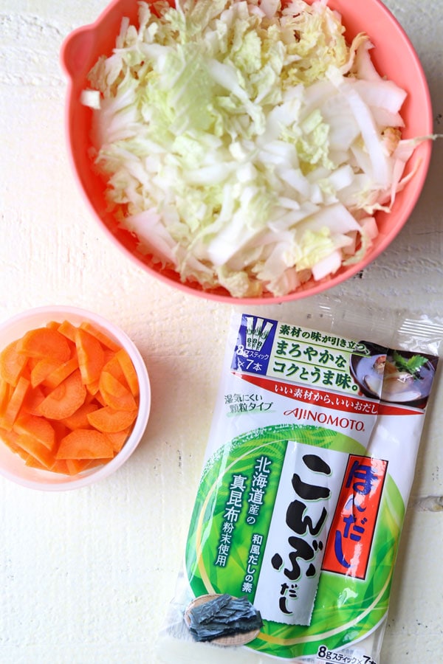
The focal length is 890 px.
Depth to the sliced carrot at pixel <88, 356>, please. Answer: 47.5 cm
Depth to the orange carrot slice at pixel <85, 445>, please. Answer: 47.7 cm
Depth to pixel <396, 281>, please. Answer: 51.2 cm
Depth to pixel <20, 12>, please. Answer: 49.9 cm
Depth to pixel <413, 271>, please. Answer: 51.1 cm
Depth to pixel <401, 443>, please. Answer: 50.4 cm
